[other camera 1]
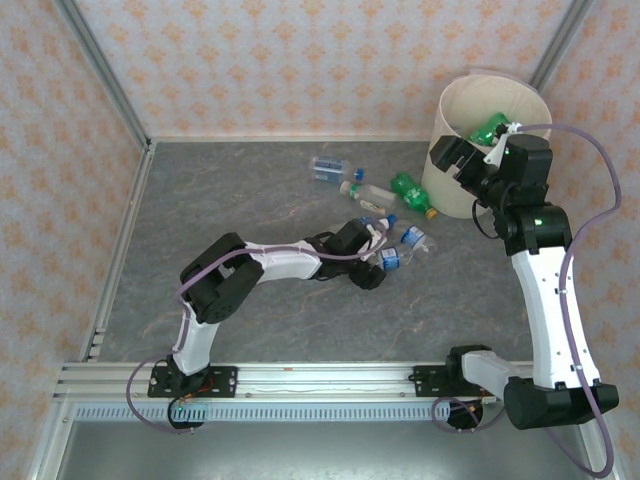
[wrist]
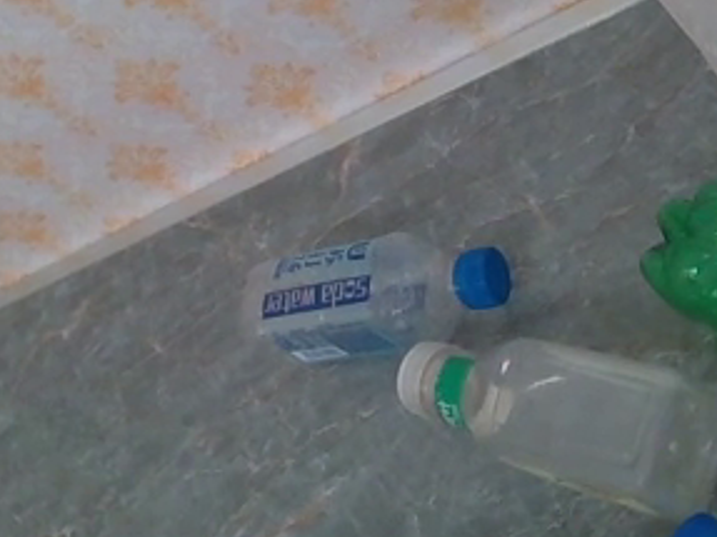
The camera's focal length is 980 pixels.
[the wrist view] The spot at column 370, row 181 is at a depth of 65.4 cm.
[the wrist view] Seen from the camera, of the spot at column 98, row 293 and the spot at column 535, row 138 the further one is the spot at column 98, row 293.
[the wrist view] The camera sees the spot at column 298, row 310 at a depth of 56.3 cm.
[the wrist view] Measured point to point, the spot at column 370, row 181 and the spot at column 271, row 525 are 22.6 cm apart.
